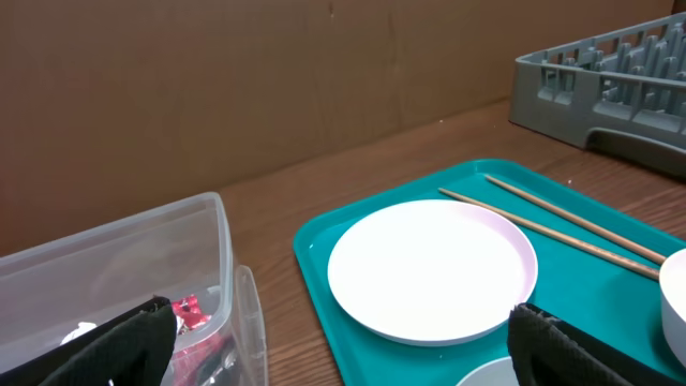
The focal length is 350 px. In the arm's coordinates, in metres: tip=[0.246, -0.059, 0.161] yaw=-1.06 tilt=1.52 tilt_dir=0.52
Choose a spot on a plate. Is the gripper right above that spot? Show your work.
Plate: at (434, 264)
Spot straight below the gripper: below the image
Offset right in the image ≈ 0.062 m
Offset up in the image ≈ 0.194 m
Image right, in the arm's axes = (cos(yaw), sin(yaw)) = (cos(-1.06), sin(-1.06)) = (0.489, -0.872)
Image up, in the arm's axes = (-sin(yaw), cos(yaw)) = (0.872, 0.489)
Move = offset right * image right + offset up * image up = 0.062 * (0.489, -0.872) + 0.194 * (0.872, 0.489) = (0.199, 0.041) m
Goal = tip + move = (0.246, -0.059) + (0.199, 0.041) = (0.445, -0.018) m
Distance to move = sqrt(0.199^2 + 0.041^2) = 0.203 m
Lined up (within 0.02 m)? 0.203 >= 0.02, so no
